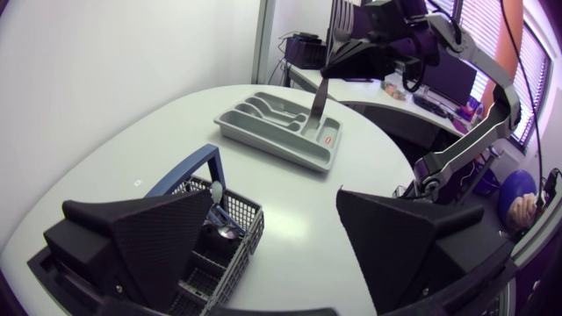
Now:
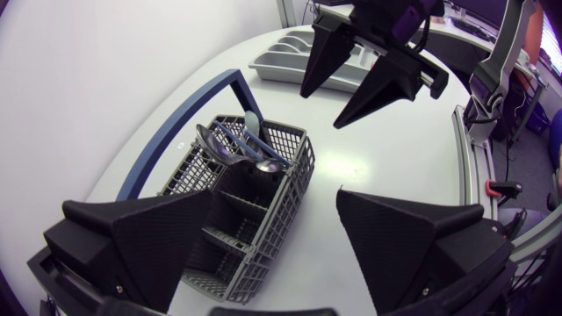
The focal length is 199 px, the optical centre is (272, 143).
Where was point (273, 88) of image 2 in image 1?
[233, 147]
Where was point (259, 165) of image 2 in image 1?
[220, 230]
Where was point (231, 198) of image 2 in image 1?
[192, 254]
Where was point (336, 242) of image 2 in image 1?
[277, 297]
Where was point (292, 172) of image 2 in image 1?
[248, 241]
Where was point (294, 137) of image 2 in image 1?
[250, 208]
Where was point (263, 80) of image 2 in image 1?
[224, 137]
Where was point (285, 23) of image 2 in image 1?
[255, 78]
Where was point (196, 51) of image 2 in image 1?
[167, 87]
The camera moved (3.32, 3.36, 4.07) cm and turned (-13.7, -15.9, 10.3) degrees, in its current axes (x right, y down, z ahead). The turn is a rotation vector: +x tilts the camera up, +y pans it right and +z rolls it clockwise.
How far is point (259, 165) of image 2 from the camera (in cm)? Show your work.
Match in image 1: (220, 230)
Lens distortion: too large to triangulate
Depth ≈ 21.9 cm
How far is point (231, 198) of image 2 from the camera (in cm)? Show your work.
Match in image 1: (192, 254)
Lens distortion: too large to triangulate
Depth ≈ 22.3 cm
